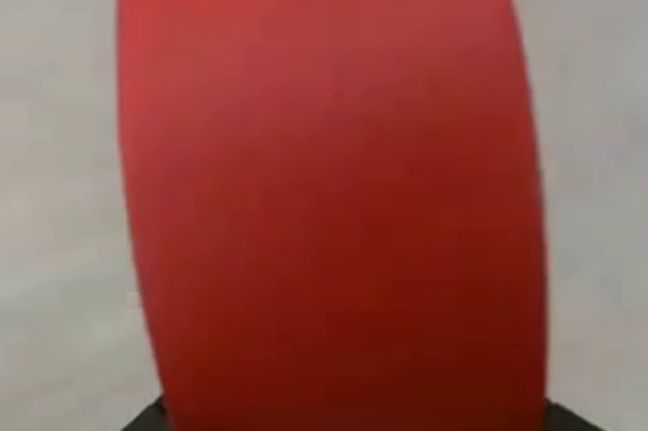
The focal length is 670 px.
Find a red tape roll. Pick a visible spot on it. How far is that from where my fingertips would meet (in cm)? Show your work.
Where the fingertips would meet: at (326, 342), depth ~ 11.0 cm
Red tape roll: at (334, 185), depth ~ 5.5 cm
Ahead = object depth - fingertip depth = 5.5 - 11.0 = -5.5 cm
Right of the fingertips ~ -0.4 cm
Down from the fingertips ~ -2.2 cm
Total distance = sqrt(ahead**2 + right**2 + down**2) = sqrt((-5.5)**2 + (-0.4)**2 + (-2.2)**2) = 5.9 cm
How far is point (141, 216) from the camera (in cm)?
5.5
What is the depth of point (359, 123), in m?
0.055
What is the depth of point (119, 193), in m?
0.155
